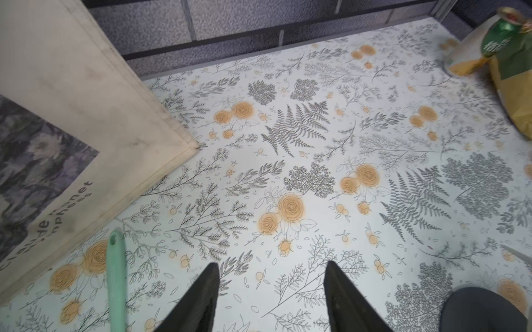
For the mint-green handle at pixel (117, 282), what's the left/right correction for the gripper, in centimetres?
left: 18.5 centimetres
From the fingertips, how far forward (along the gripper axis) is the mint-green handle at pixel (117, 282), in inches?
3.1 inches
